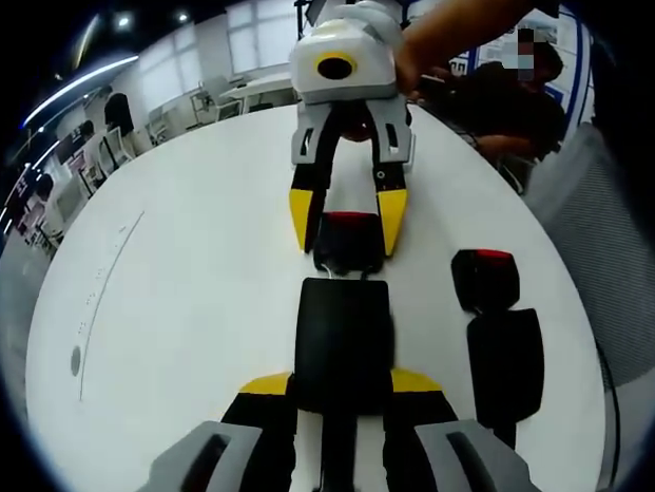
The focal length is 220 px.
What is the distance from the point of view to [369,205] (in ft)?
0.70

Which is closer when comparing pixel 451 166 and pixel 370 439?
pixel 370 439

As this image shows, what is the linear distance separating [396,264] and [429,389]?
104 mm

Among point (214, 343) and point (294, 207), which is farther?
point (294, 207)

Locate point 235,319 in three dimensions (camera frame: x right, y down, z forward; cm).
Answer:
(-6.7, 5.2, 14.5)

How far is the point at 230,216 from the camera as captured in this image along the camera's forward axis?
0.718ft

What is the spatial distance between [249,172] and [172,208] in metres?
0.12

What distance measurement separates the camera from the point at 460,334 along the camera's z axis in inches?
4.87

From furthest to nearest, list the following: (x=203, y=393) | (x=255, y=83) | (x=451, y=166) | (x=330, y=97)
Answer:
(x=255, y=83)
(x=451, y=166)
(x=330, y=97)
(x=203, y=393)

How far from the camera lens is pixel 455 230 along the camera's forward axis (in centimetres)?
18.5

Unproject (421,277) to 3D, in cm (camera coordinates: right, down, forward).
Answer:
(7.1, 2.3, 15.6)

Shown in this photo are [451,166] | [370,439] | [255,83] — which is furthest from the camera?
[255,83]

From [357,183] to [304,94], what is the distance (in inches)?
4.57

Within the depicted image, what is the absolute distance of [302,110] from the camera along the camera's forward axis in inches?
6.74

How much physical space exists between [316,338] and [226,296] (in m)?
0.09

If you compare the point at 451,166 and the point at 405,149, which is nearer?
the point at 405,149

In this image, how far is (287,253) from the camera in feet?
0.59

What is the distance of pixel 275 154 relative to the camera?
1.006ft

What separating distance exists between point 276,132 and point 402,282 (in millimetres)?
361

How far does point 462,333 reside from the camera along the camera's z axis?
4.88 inches

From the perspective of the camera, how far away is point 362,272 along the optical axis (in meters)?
0.16

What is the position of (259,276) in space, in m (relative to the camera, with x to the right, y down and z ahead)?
(-0.053, 0.023, 0.168)

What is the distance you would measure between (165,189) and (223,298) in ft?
0.90
